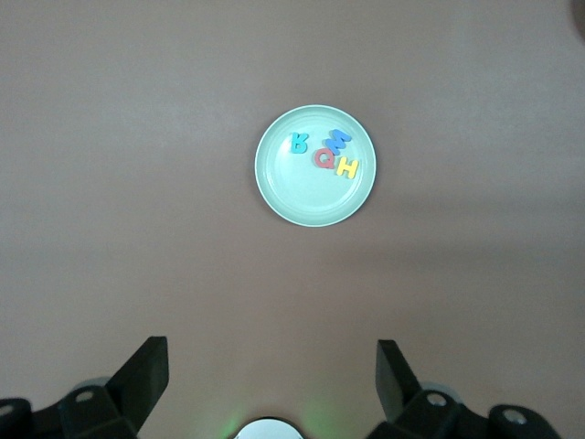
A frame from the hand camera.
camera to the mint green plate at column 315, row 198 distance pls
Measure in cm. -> Approx. 61.5cm.
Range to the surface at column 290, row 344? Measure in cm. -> Approx. 68.0cm.
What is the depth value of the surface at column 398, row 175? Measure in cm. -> Approx. 61.2cm.
